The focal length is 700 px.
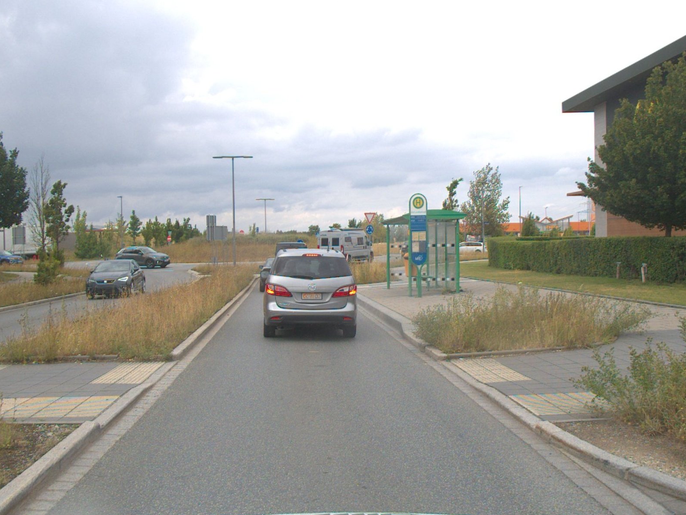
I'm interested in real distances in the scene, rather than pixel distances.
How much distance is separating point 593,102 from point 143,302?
31.6 m

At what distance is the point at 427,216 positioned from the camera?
21.0 metres

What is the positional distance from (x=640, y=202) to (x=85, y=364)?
17592 mm

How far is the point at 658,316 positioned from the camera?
13103 mm

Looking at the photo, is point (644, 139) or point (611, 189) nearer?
point (644, 139)

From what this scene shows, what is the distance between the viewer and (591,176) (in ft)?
76.8

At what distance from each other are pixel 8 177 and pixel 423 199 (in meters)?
29.2

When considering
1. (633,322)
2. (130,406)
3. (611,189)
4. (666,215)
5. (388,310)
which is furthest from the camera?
(611,189)

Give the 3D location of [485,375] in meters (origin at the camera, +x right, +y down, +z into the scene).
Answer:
(1.80, 1.41, 8.84)

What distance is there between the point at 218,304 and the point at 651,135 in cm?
1378

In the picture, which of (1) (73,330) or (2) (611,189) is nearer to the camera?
(1) (73,330)

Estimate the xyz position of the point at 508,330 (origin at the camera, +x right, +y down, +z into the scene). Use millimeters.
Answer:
(2590, 1084, 10985)

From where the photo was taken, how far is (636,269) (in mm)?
24036

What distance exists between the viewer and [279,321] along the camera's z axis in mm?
12200

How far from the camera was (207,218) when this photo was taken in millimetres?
44930

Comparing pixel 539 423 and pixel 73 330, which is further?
pixel 73 330

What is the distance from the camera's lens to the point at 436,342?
1107cm

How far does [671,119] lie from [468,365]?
52.6ft

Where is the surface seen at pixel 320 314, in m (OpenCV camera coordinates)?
(-0.40, 0.94, 12.11)

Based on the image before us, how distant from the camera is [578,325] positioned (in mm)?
11216

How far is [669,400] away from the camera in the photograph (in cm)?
582

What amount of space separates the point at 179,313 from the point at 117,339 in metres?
3.73

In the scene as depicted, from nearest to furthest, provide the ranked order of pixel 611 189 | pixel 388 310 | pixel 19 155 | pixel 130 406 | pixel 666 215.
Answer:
pixel 130 406 < pixel 388 310 < pixel 666 215 < pixel 611 189 < pixel 19 155
